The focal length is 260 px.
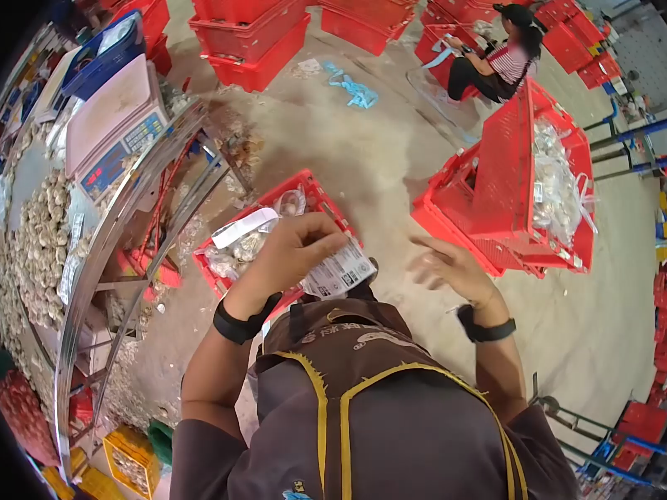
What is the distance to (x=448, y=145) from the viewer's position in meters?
1.553

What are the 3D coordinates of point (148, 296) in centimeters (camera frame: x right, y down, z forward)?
(-112.9, 27.2, 123.6)

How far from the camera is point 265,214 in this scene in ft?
3.362

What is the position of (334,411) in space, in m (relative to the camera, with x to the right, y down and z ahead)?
(-0.002, 0.128, 0.174)

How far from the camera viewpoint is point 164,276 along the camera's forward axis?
4.074 ft

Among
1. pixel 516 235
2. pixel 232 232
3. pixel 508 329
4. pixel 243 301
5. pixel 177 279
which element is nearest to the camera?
pixel 243 301

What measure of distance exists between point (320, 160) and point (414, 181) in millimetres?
597

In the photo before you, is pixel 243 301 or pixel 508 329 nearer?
pixel 243 301

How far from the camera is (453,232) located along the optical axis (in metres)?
1.180

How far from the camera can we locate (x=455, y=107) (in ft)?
5.165

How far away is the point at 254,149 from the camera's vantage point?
4.429 ft

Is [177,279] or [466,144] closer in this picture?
[177,279]

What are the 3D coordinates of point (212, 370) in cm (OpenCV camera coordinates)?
(-15.5, 14.8, 26.8)

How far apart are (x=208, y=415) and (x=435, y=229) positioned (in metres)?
1.262

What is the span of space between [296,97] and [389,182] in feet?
2.598

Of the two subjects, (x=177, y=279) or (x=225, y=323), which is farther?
(x=177, y=279)

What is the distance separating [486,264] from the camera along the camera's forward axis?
3.901 feet

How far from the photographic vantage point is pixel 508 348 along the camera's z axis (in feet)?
1.000

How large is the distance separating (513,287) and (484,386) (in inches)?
66.58

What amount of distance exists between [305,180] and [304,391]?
968 millimetres

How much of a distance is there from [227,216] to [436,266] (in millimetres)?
1256

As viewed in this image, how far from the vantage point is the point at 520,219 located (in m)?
0.536

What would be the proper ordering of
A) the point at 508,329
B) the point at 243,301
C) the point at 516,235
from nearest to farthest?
the point at 243,301 < the point at 508,329 < the point at 516,235
